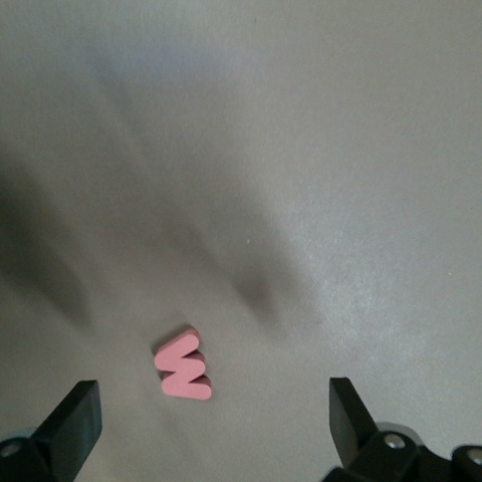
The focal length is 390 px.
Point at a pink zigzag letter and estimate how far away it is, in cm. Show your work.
Pixel: (180, 358)
Edge pixels: (174, 338), (188, 397)
Apparent span = sqrt((188 - 174)^2 + (397 - 338)^2) = 61 px
Physical span ≈ 3.2 cm
Depth = focal length * physical span / apparent span = 390 * 3.2 / 61 = 20.5 cm
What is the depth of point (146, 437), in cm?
20.6
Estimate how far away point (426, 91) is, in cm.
18.0
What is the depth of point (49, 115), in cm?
17.6
